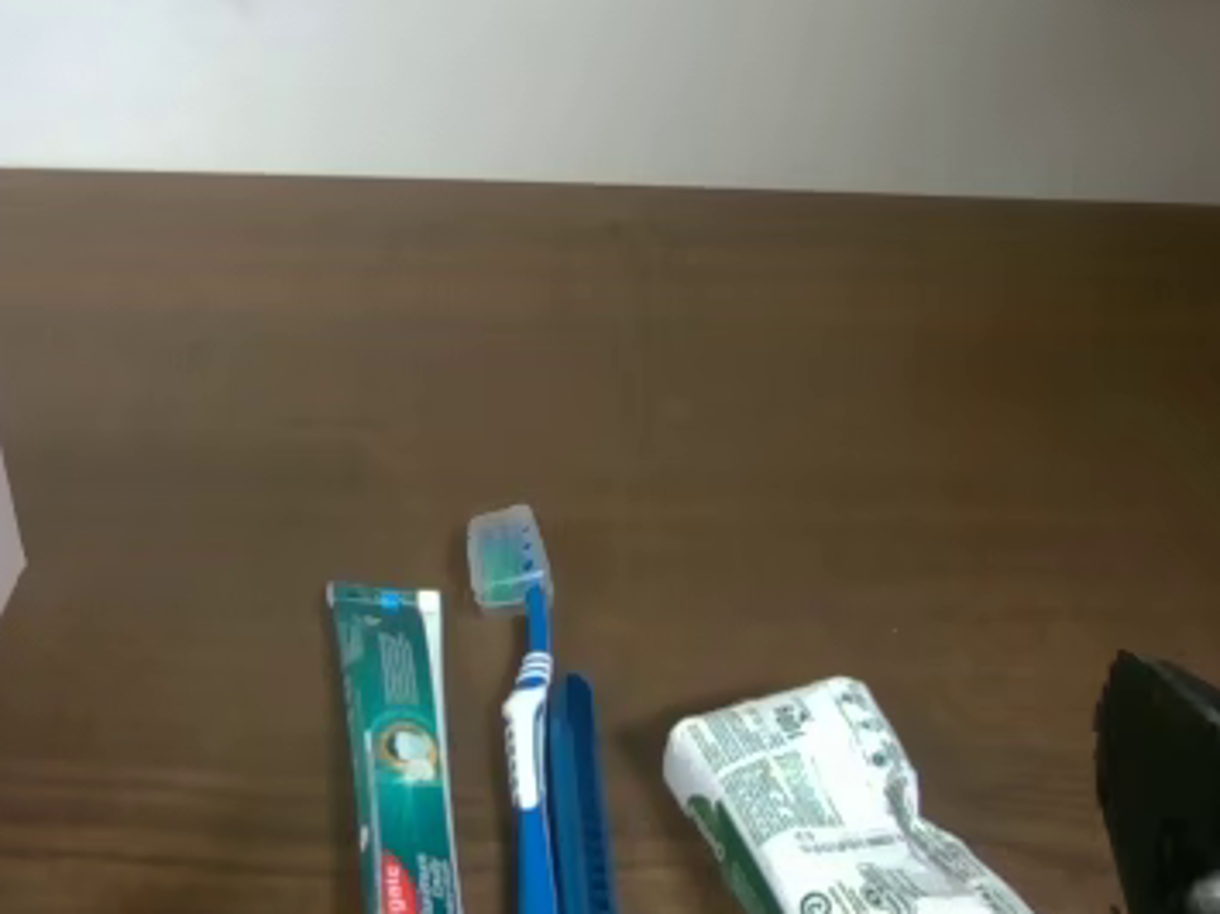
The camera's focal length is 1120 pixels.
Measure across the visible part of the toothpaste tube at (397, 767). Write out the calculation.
Actual size ≈ 2.2 cm
Opposite edges: (354, 770), (446, 764)
Apparent size = √((446 − 354)² + (770 − 764)²) = 92 px
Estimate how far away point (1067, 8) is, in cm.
59.2
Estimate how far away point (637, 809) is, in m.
0.282
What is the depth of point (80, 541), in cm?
35.7
